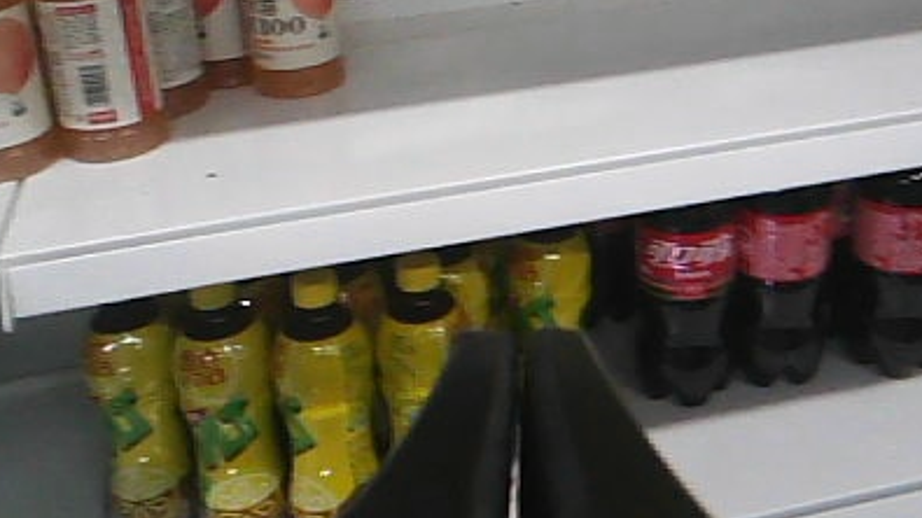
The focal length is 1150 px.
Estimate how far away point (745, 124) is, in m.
0.727
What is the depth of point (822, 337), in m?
0.959
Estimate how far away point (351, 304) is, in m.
0.776
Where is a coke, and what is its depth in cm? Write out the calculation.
Pixel: (687, 246)
Edges: (643, 304), (724, 304)
Apparent size = 724 - 643 = 81 px
True size ≈ 6.3 cm
Distance from the camera = focal length × true size / apparent size = 1150 × 6.3 / 81 = 89.4 cm
